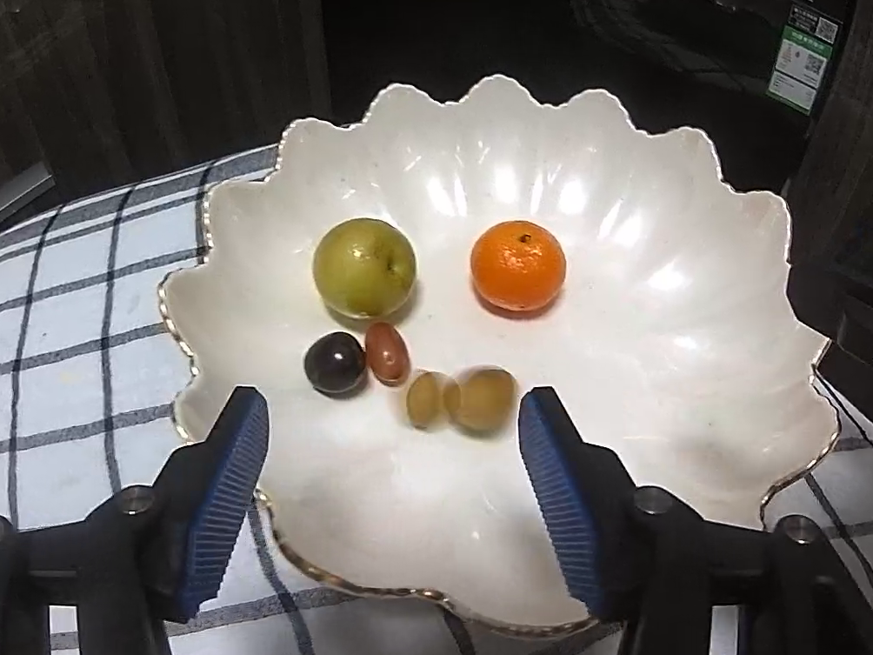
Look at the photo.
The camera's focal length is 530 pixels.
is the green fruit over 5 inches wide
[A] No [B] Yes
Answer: [A]
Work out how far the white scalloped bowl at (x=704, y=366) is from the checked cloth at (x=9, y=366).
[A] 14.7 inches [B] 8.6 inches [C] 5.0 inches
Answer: [A]
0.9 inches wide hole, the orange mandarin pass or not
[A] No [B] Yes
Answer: [A]
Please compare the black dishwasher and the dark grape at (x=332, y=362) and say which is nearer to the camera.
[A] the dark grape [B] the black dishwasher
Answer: [A]
